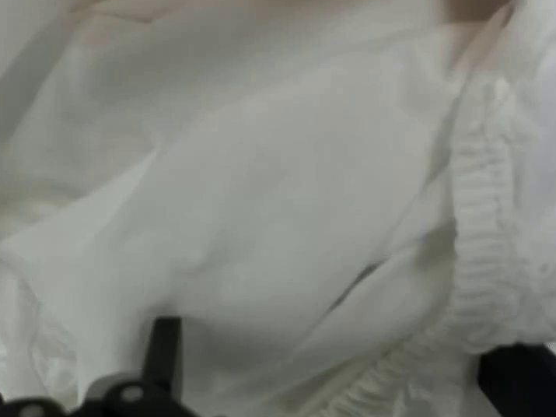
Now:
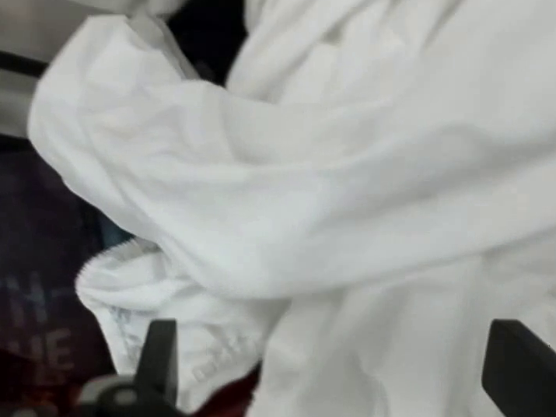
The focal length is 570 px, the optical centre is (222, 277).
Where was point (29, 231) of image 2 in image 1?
hidden
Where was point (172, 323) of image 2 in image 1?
on the gripper
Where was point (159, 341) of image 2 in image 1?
on the gripper
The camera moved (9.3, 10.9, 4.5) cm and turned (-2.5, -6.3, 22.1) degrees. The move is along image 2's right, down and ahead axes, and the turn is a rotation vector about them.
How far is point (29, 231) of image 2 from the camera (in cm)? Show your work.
In image 1: hidden, so can't triangulate
Estimated depth ≈ 32.1 cm
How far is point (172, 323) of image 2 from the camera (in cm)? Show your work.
In image 1: it moves with the camera, so can't triangulate
Estimated depth ≈ 15.2 cm
